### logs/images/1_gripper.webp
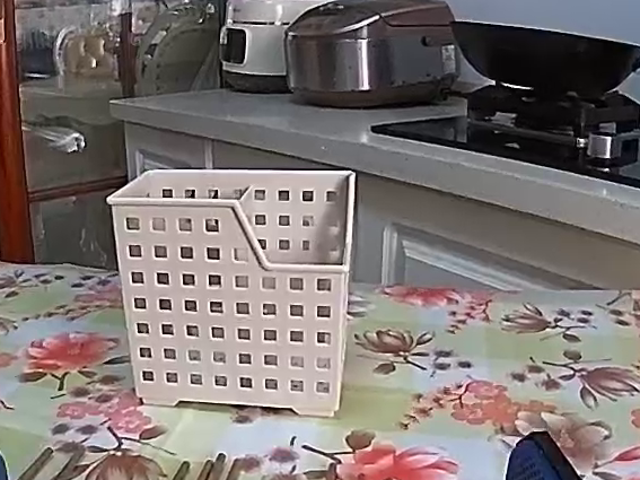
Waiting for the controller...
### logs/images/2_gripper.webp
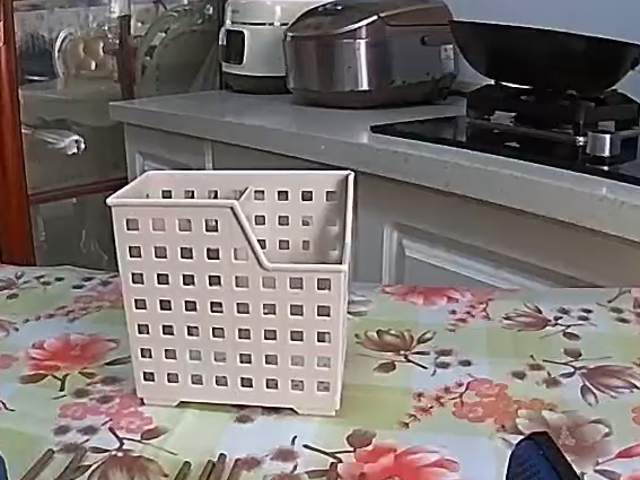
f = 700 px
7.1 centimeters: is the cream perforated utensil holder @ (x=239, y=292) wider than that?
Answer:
yes
